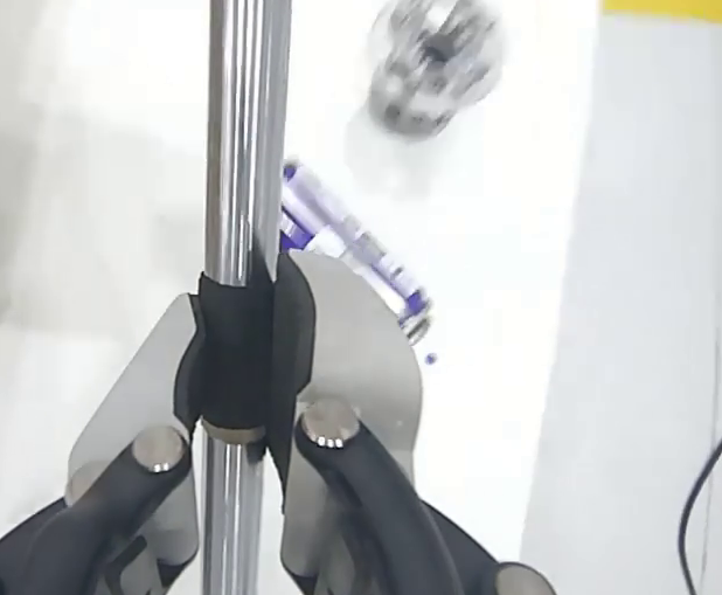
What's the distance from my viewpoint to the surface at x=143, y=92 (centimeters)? around 28.0 centimetres
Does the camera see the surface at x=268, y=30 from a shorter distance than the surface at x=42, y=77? yes
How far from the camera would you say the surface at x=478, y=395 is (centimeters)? around 29.3 centimetres
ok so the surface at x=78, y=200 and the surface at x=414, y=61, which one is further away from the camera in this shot the surface at x=78, y=200
